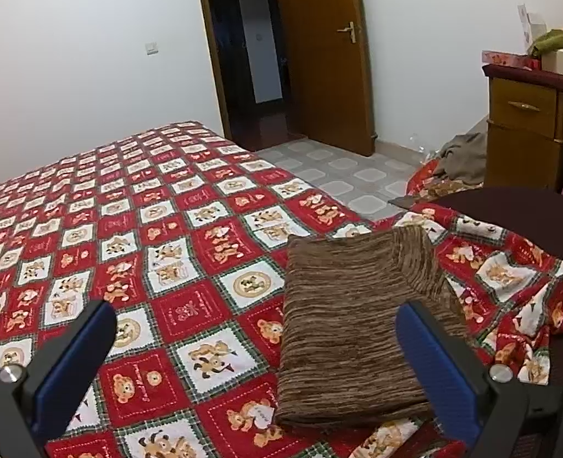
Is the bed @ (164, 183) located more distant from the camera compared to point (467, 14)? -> no
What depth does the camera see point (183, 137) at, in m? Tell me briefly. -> In this image, the depth of point (183, 137) is roughly 1.179m.
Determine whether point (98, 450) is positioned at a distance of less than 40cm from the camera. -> yes
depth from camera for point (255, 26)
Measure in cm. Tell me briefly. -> Point (255, 26) lies at roughly 372.6cm from the camera.
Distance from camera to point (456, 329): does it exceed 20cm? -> yes
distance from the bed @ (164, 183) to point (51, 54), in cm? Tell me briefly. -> distance from the bed @ (164, 183) to point (51, 54) is roughly 175.3cm
